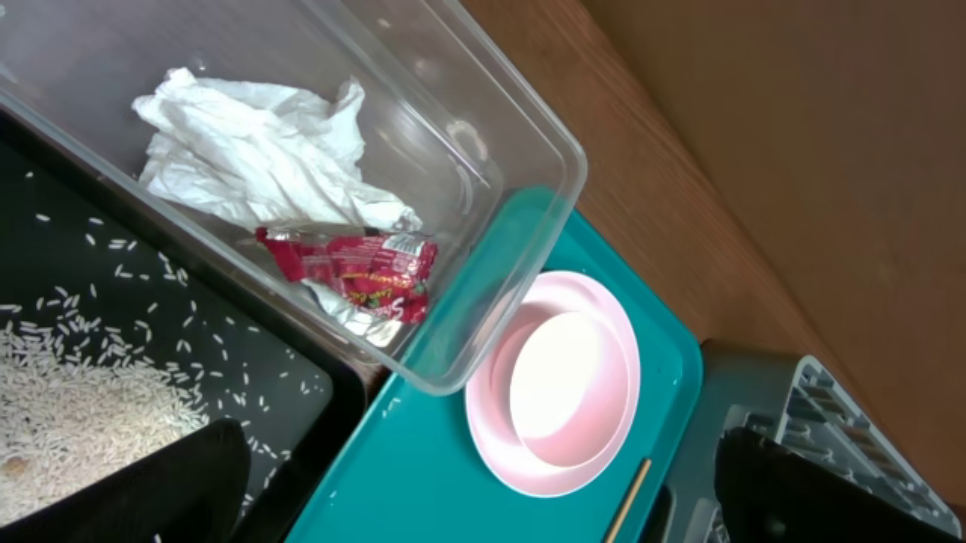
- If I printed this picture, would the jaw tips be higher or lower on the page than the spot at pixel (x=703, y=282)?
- lower
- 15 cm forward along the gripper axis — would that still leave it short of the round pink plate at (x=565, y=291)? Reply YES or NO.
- YES
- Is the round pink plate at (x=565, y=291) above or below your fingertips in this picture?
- above
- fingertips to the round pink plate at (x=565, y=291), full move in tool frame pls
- right: 6.9 cm; down: 12.9 cm; forward: 30.5 cm
